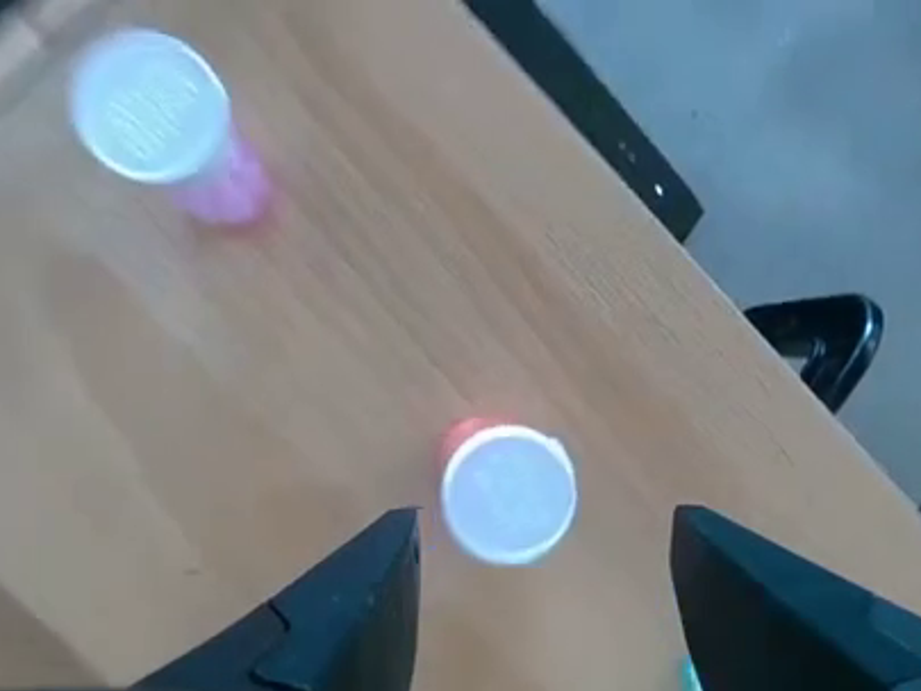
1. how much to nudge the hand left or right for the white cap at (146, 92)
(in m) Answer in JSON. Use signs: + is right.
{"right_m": -0.073}
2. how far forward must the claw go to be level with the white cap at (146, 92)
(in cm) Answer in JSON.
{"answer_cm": 5.0}
